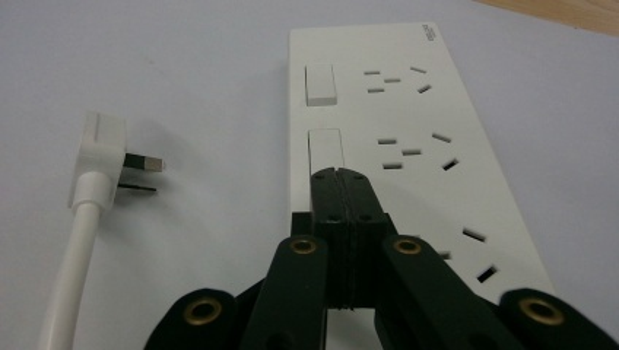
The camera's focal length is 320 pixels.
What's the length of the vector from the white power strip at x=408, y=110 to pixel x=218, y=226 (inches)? ~4.0 inches
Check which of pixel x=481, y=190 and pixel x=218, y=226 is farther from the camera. Pixel x=218, y=226
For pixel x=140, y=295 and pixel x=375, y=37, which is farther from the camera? Pixel x=375, y=37
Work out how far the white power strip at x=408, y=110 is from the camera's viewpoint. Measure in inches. ~5.6 inches
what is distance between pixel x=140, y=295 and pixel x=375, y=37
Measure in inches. ~6.6 inches
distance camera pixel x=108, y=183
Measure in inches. ~4.9 inches
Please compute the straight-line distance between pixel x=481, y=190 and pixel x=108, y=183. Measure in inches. ~5.7 inches
